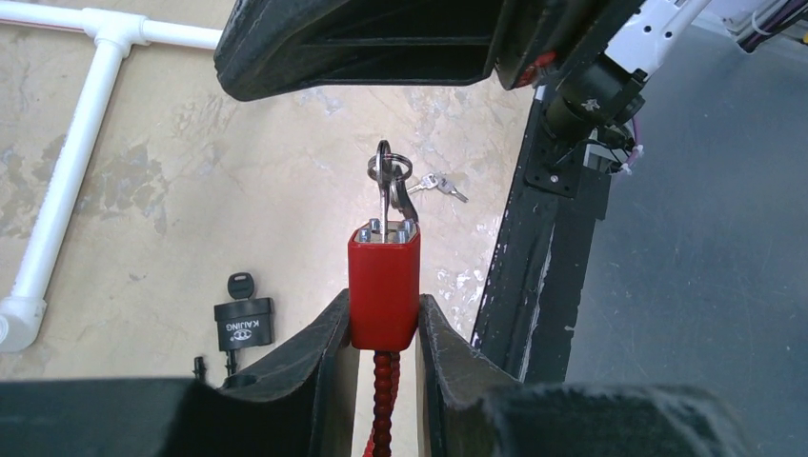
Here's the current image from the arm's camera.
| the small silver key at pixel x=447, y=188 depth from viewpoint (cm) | 50.7 |
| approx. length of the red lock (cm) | 2.9 |
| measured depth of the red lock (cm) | 10.6 |
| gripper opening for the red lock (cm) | 1.9 |
